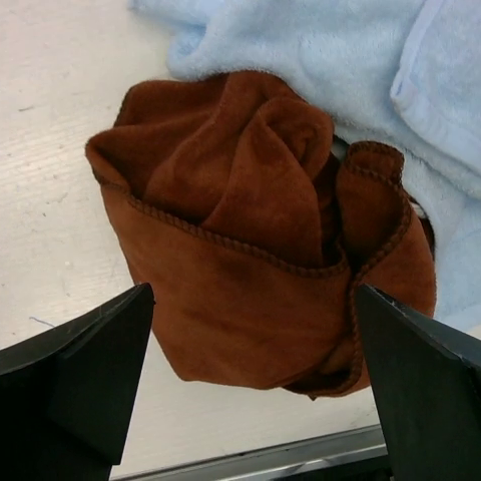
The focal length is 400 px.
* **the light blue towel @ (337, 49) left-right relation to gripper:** right
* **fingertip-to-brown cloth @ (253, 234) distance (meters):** 0.049
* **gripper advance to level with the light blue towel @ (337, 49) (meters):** 0.111
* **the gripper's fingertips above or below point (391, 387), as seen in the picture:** above
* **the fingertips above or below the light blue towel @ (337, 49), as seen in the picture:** below
